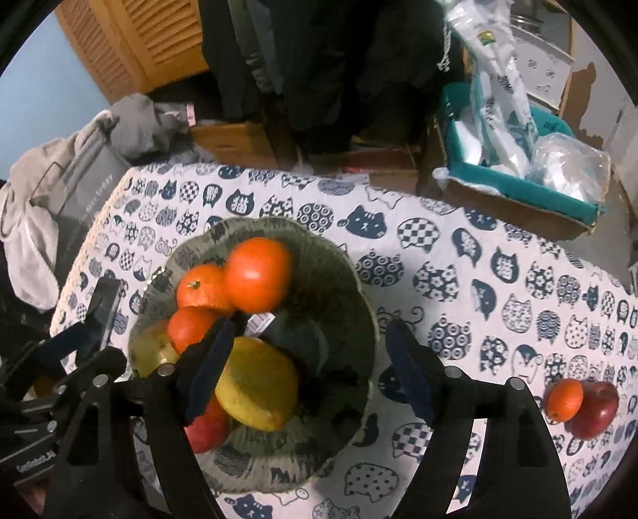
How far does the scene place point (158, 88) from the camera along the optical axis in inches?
22.08

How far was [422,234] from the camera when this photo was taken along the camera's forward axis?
20.7 centimetres

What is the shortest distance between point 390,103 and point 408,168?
179mm

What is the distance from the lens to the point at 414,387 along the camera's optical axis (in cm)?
7.4

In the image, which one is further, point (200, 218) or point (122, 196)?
point (122, 196)

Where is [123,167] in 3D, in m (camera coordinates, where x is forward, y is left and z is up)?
(0.420, 0.424, 0.210)

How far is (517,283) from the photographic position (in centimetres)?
17.4

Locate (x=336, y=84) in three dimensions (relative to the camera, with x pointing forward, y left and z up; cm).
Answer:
(34.9, -5.0, 30.3)

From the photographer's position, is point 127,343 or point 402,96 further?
point 402,96

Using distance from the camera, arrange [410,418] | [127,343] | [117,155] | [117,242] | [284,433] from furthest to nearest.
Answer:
[117,155]
[117,242]
[127,343]
[284,433]
[410,418]

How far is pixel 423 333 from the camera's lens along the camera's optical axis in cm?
16.9

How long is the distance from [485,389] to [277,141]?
29.52 inches

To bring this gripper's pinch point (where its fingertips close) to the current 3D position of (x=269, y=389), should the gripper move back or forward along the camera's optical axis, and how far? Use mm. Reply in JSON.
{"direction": "forward", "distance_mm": 19}

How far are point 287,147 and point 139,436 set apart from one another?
2.600ft

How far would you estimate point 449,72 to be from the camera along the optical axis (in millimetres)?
313

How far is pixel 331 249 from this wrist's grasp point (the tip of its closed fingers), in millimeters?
72

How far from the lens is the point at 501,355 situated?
0.155 meters

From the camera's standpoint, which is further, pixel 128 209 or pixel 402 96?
pixel 402 96

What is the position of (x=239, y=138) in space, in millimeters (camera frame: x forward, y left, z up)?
(678, 211, 370)

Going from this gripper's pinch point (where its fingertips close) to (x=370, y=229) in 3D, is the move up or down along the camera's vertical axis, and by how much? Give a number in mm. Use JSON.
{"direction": "up", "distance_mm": 63}

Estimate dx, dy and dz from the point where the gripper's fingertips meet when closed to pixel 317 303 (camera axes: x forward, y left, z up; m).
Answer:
(0.090, -0.007, -0.004)

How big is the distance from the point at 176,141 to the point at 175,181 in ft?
1.604

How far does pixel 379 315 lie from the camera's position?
0.634ft

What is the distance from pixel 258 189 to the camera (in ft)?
0.927

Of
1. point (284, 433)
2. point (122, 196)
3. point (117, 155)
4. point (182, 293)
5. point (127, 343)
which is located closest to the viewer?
point (284, 433)

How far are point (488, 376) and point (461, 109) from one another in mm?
474

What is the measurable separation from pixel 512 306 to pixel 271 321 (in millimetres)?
234
